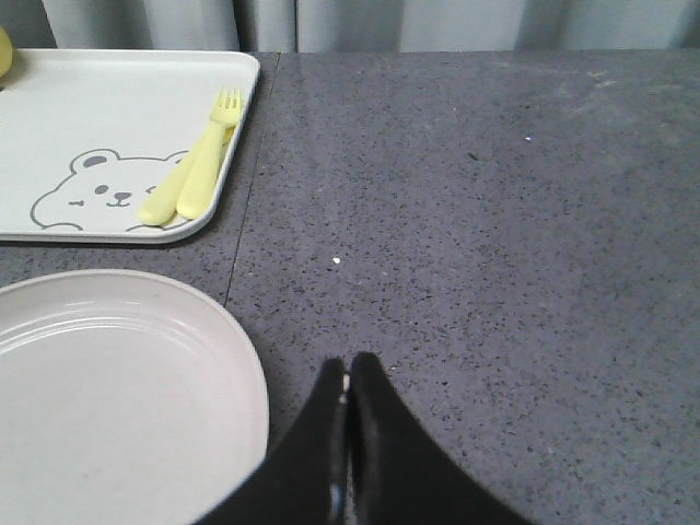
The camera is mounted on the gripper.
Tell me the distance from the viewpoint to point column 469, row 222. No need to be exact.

370 mm, roughly.

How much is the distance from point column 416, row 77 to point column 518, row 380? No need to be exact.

Somewhere around 345 mm.

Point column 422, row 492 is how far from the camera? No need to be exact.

Point column 422, row 492 sits about 66 mm away.

